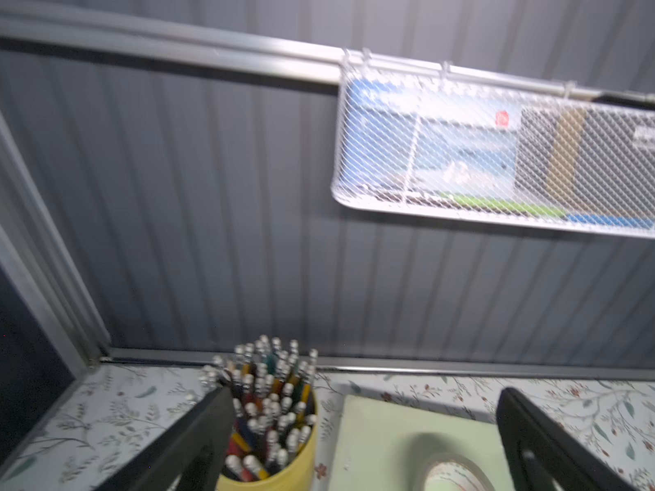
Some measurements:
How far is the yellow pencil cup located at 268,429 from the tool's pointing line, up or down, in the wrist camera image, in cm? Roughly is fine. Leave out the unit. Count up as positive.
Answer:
-17
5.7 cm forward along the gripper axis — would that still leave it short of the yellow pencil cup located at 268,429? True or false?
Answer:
True.
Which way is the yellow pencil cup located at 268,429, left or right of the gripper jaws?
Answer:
left
